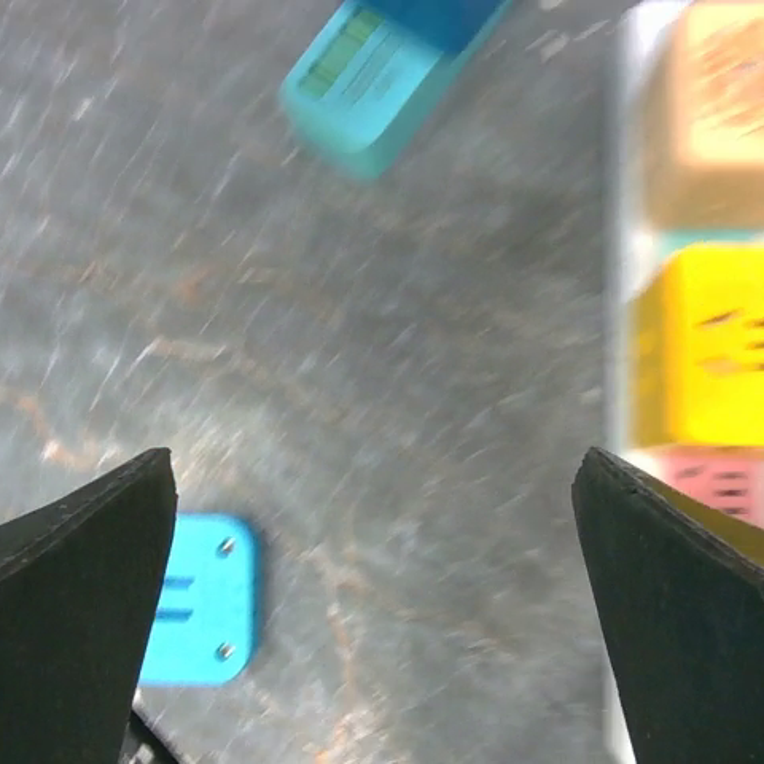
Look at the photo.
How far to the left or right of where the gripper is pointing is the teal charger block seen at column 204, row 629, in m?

0.068 meters to the left

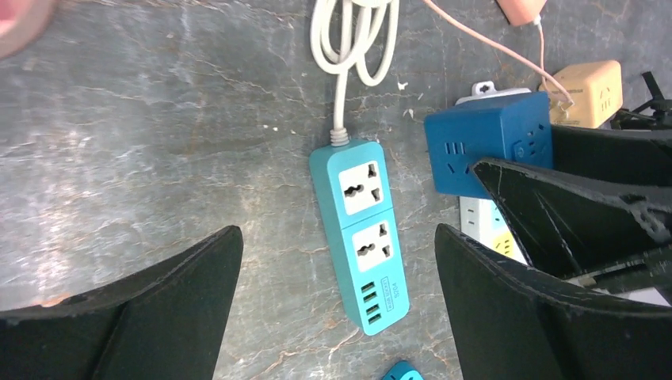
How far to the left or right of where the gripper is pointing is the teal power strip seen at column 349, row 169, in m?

0.008 meters to the right

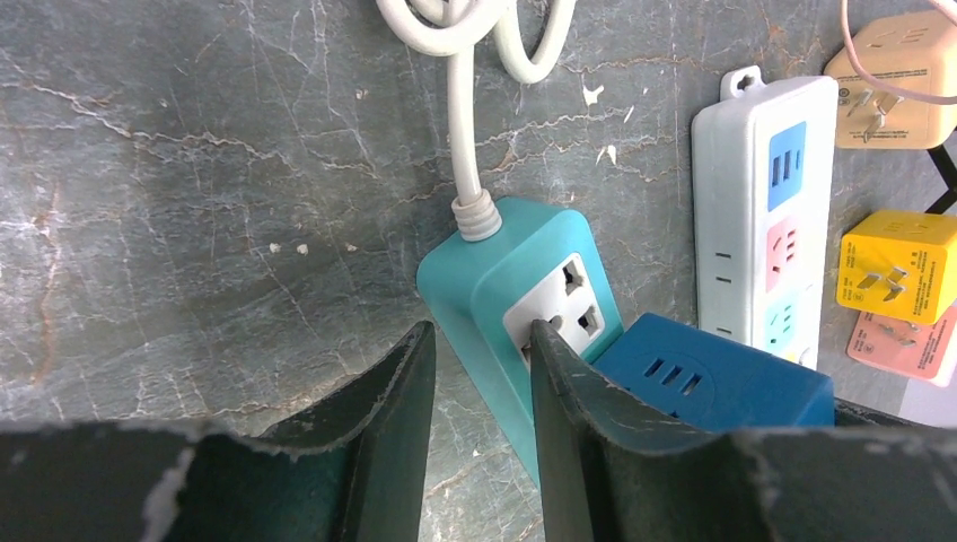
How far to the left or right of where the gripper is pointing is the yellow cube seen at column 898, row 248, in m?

0.282 meters to the right

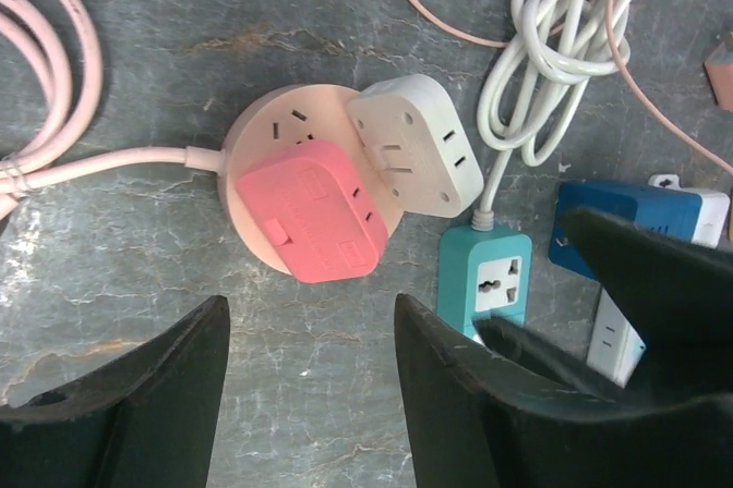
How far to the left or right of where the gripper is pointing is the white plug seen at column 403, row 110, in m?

0.038 meters to the right

